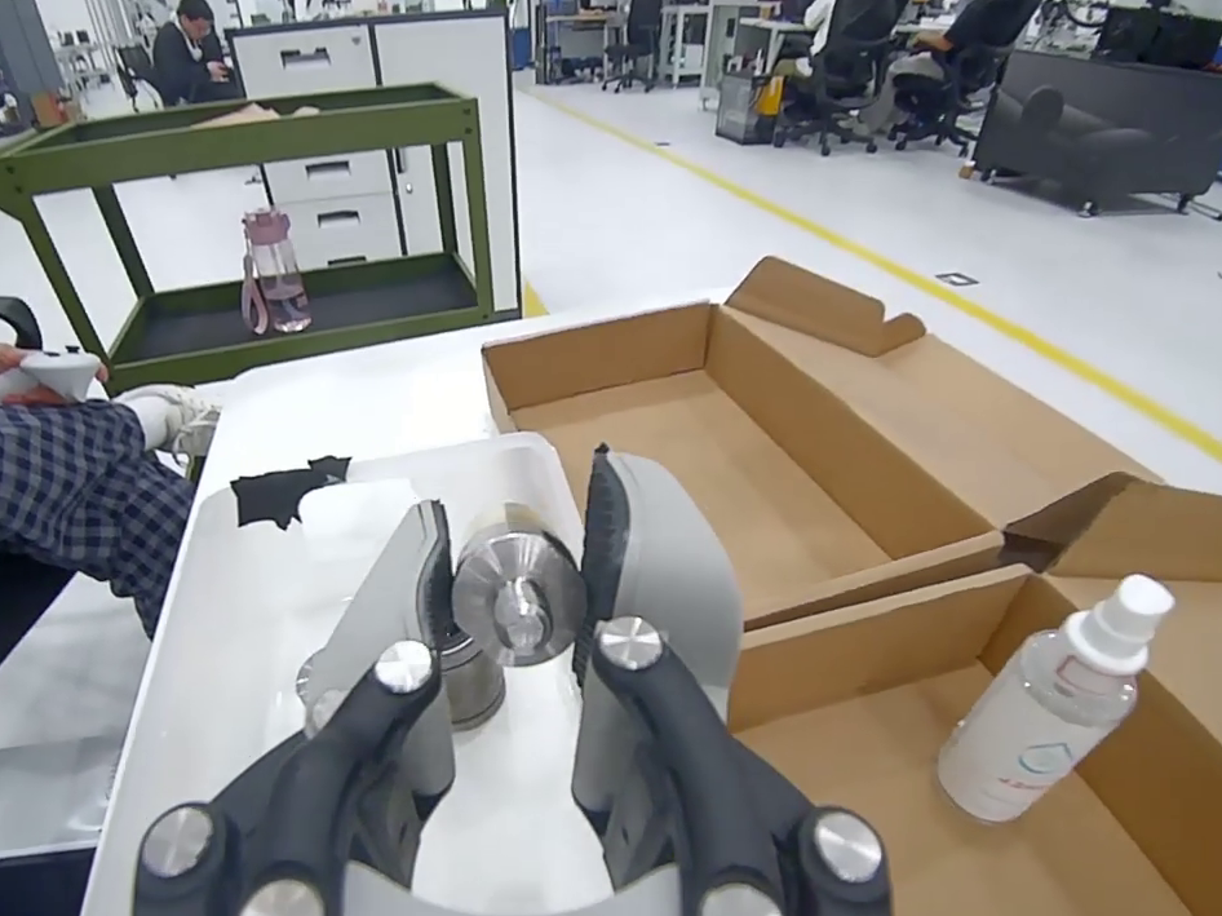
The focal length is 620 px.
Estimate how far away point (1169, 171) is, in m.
2.60
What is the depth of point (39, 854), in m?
0.52
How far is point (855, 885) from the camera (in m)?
0.06
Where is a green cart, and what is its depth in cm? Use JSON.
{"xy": [311, 140], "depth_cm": 84.4}
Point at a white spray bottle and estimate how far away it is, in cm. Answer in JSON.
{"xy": [1041, 709], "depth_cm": 21.1}
